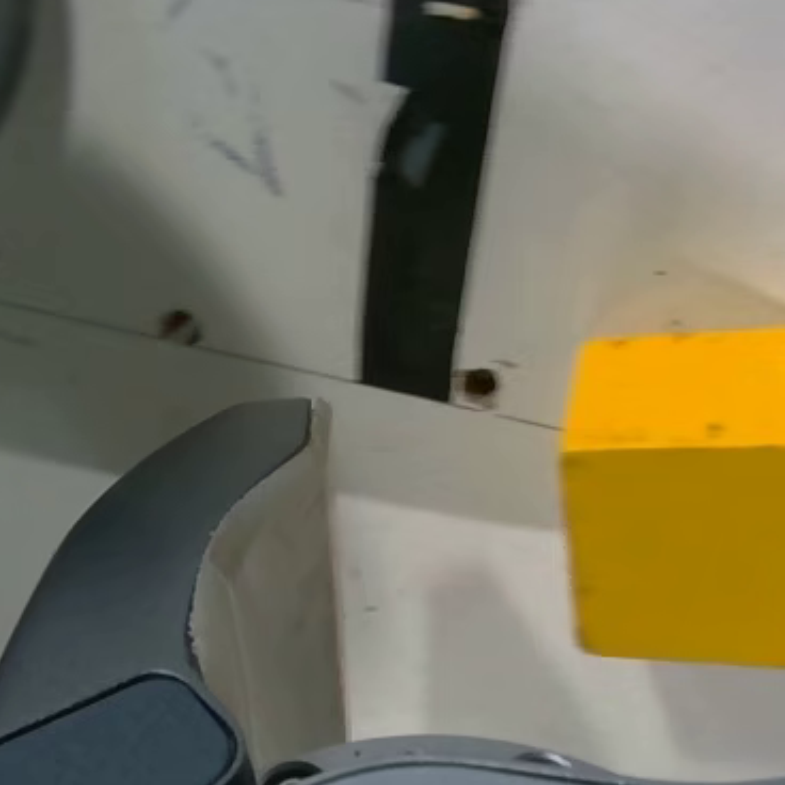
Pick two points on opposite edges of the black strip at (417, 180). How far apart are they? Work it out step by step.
Actual size ≈ 1.8 cm
Endpoints: (377, 175), (478, 188)
Apparent size = √((478 − 377)² + (188 − 175)²) = 102 px
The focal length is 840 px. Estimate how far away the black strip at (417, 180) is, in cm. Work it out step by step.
Depth = focal length × actual size ÷ apparent size = 840 × 1.8 ÷ 102 = 14.8 cm
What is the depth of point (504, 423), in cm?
16.7
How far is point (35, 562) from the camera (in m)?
0.241
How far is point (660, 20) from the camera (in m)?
0.122
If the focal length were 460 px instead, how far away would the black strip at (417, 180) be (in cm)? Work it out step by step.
Depth = focal length × actual size ÷ apparent size = 460 × 1.8 ÷ 102 = 8.1 cm
